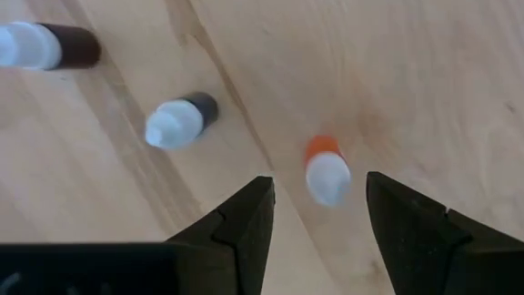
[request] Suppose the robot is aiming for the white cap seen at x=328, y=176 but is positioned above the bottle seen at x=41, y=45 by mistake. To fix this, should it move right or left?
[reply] right
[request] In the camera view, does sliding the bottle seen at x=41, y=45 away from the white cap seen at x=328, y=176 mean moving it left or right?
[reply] left
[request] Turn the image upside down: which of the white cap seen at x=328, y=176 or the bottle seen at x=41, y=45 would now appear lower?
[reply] the bottle
